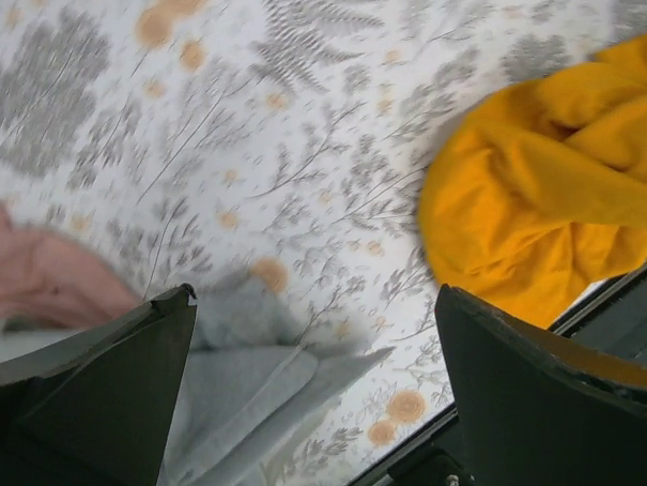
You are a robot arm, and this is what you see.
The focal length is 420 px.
Is pixel column 534, row 102 nearer the camera than pixel column 5, row 358, or is it the reverse? Answer: Pixel column 5, row 358, it seems.
Distance, the pink cloth seen at column 40, row 278 to pixel column 481, row 339? Answer: 41.3 cm
Range to the pink cloth seen at column 40, row 278? Answer: Roughly 38.5 cm from the viewpoint.
Distance from camera: which is greater, pixel column 85, row 148 or pixel column 481, row 339? Answer: I'd go with pixel column 85, row 148.
Say whether pixel column 244, row 134 is located less than 30 cm from the camera that shot this. Answer: No.
Say how far pixel column 5, row 358 is from pixel column 85, row 148. Answer: Looks like 19.3 cm.
How far from the camera would you say pixel column 305, row 393 is? Answer: Looks like 33.7 cm.
